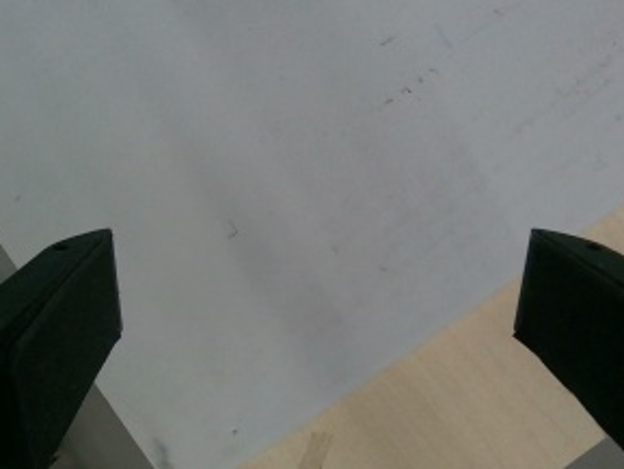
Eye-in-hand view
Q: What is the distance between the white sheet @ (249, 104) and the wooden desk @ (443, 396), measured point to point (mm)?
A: I'd say 193 millimetres.
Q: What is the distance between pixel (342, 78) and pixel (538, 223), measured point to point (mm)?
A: I'd say 129 millimetres.
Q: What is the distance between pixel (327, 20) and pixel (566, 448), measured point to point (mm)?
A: I'd say 274 millimetres.
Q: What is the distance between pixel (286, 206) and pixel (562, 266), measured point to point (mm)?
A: I'd say 165 millimetres.
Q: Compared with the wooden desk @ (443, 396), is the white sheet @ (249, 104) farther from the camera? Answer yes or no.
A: No
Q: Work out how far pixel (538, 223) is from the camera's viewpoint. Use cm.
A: 25.8 centimetres.
